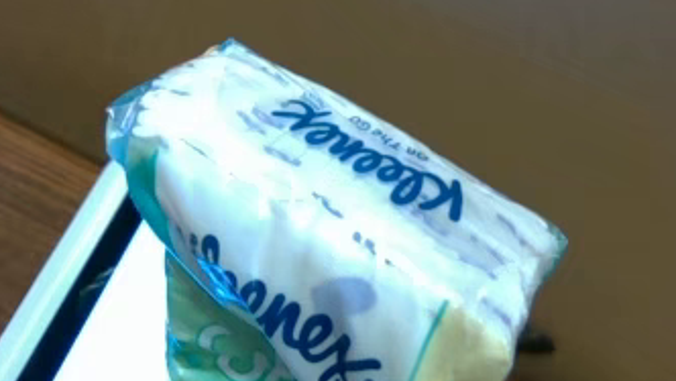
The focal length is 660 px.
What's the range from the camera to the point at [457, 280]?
7.5 cm.

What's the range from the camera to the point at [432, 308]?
7.2 cm.

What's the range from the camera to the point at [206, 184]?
8.2 cm.

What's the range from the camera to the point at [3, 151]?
24.7 cm.

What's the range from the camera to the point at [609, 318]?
27.1 cm.

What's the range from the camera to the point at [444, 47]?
20.0 cm.

